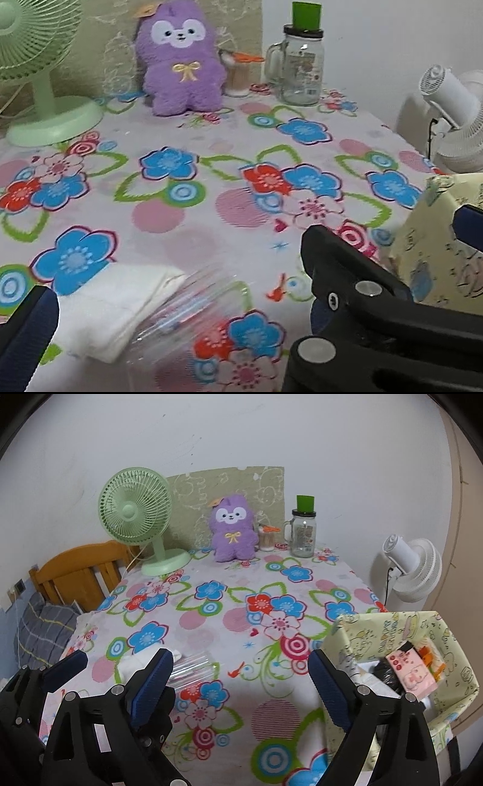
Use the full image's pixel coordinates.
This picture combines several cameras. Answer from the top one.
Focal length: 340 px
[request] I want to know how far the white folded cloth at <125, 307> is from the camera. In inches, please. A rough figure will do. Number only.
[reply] 8
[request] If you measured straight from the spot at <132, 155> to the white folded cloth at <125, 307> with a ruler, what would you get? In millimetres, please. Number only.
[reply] 264
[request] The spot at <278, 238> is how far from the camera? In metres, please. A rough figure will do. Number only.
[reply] 0.31
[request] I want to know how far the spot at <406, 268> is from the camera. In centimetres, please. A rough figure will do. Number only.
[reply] 26
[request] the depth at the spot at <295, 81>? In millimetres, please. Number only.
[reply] 562
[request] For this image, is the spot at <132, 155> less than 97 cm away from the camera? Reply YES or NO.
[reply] YES
